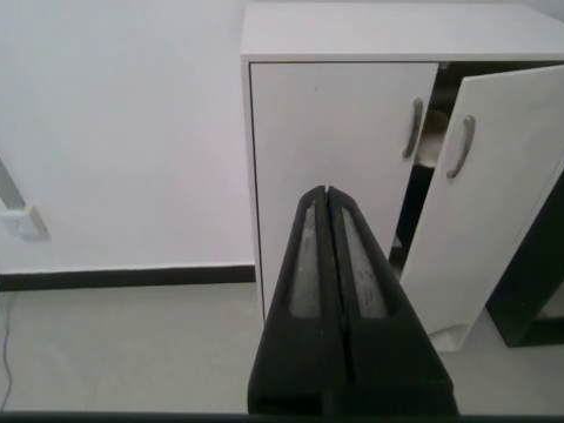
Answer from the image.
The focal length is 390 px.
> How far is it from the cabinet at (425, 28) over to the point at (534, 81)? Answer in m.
0.158 m.
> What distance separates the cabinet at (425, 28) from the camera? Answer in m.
0.529 m.
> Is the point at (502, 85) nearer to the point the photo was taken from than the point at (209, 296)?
Yes.
